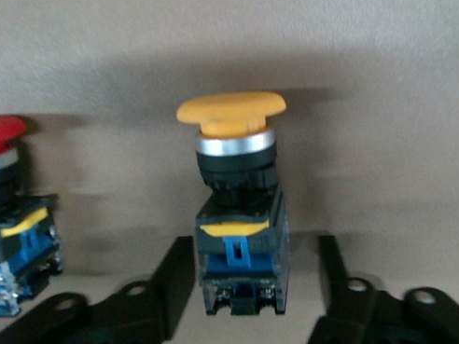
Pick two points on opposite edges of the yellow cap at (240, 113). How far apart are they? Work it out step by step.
Physical size ≈ 3.7 cm
Endpoints: (179, 121), (284, 109)
Apparent size = √((284 - 179)² + (121 - 109)²) = 106 px
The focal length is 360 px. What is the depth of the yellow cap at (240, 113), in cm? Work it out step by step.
Depth = focal length × physical size / apparent size = 360 × 3.7 / 106 = 12.6 cm
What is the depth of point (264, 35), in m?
0.14
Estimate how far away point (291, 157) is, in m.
0.15
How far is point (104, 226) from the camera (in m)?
0.16
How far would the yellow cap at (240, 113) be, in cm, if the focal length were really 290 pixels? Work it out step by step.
Depth = focal length × physical size / apparent size = 290 × 3.7 / 106 = 10.1 cm
